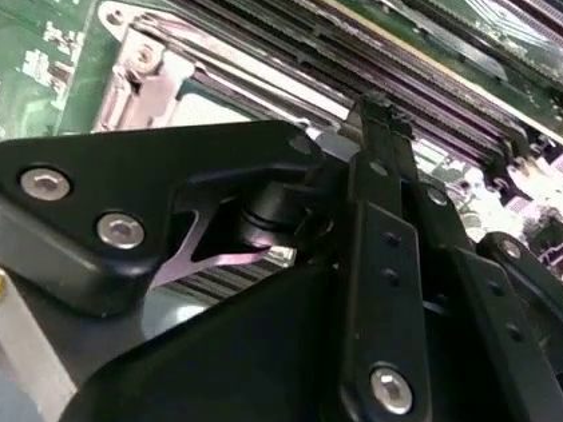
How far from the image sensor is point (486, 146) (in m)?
0.168

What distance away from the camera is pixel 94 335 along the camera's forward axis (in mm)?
73

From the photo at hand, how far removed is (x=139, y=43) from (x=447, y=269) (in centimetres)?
11.3

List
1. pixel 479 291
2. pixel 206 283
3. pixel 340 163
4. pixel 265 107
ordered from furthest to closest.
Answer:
pixel 206 283, pixel 265 107, pixel 340 163, pixel 479 291

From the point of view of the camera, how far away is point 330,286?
0.278 ft

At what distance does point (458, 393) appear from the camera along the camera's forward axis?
2.99 inches

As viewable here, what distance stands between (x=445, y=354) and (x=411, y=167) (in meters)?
0.055

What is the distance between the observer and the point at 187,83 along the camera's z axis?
6.42 inches

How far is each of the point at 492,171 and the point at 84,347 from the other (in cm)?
13.5

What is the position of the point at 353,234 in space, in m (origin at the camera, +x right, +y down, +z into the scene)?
(0.012, 0.004, 0.088)

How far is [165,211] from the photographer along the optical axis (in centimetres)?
8.1

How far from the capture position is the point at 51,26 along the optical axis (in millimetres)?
164

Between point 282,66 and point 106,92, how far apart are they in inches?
2.27

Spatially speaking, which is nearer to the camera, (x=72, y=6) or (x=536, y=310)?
(x=536, y=310)

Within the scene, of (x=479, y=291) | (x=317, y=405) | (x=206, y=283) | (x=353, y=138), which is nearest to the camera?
(x=317, y=405)

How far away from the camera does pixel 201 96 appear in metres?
0.164

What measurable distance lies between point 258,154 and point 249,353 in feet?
0.147

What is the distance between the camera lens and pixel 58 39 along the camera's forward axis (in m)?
0.167

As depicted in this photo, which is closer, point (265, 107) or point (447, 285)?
point (447, 285)

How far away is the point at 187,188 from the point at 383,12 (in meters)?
0.067

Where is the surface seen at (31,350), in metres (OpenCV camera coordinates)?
(-0.032, 0.018, 0.073)

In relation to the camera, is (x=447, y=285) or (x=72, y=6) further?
(x=72, y=6)

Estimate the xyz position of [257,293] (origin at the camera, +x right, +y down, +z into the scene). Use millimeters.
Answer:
(-3, 12, 78)
